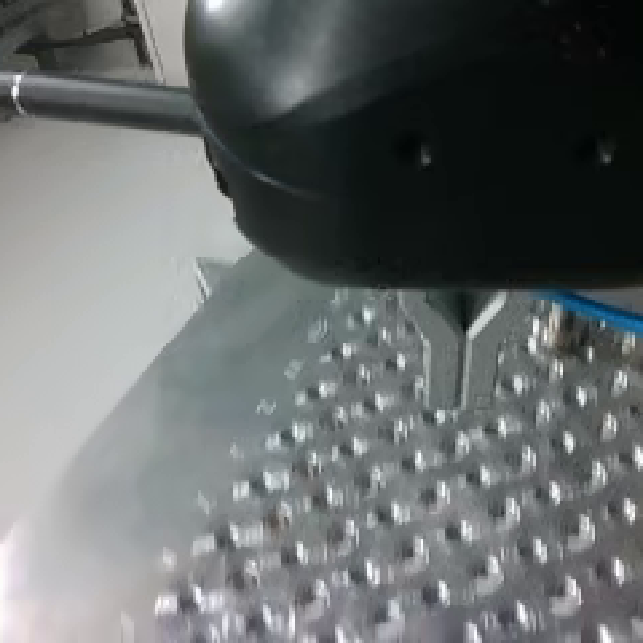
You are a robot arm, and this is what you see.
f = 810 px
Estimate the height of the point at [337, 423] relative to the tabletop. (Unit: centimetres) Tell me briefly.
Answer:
Relative to the tabletop, the height of the point at [337, 423] is 0.0 cm.
